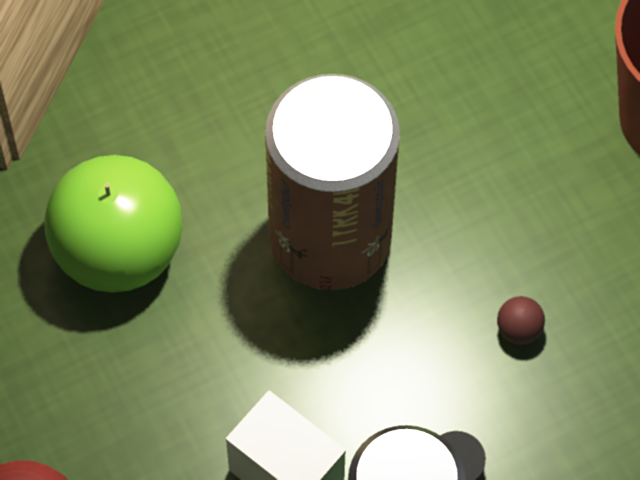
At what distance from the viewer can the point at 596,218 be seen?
1.196 meters

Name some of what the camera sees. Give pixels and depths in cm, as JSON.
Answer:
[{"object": "can", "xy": [331, 180], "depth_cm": 106.8}]

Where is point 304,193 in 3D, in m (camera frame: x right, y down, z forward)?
(-0.008, -0.023, 1.078)

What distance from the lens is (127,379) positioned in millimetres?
1153

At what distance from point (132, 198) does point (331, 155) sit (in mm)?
116

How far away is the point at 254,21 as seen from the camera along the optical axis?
49.25 inches

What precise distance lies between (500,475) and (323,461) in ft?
0.334

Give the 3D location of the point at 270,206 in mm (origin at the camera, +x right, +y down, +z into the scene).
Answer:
(-25, -17, 1134)

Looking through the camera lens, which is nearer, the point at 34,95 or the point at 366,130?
the point at 366,130

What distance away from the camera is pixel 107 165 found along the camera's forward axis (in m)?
1.139

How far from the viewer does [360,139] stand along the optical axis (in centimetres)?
107.8

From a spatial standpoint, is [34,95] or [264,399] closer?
[264,399]

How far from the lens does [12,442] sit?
44.78 inches

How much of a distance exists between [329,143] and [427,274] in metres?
0.134

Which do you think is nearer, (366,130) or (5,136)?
(366,130)

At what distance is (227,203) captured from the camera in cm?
119.9

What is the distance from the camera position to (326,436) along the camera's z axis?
109.2cm

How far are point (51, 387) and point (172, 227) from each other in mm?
106
